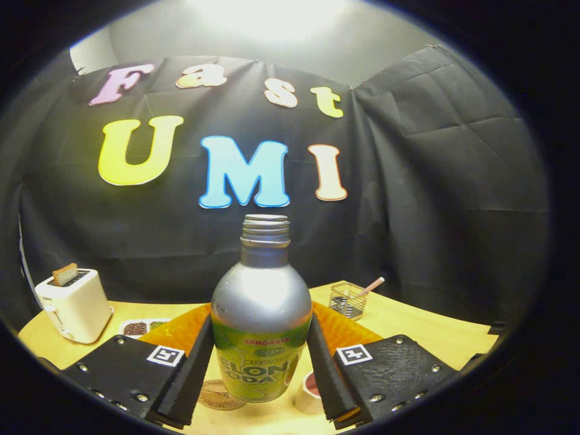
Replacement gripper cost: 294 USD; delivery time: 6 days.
Query: I need the actual distance from the point seen at x=414, y=320 to pixel x=215, y=86, not the on-screen one. Use mm.
Result: around 1204 millimetres
Query: depth of pixel x=145, y=167
Use mm.
Result: around 496 millimetres
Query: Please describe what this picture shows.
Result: A gripper holds a silver and green bottle above a light wooden table with a white toaster and other small items, in front of a black cloth bearing colourful letters.
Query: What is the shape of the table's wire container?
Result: Box-shaped, with an open top
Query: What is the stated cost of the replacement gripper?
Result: 294 USD
Query: Could you estimate how far the bottle seen at x=261, y=313 is from the camera in mm?
Result: around 88 millimetres
Query: Estimate the distance between the camera and the point seen at x=414, y=320. Use mm.
Result: around 385 millimetres
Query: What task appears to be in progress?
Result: Grasping or moving a bottle
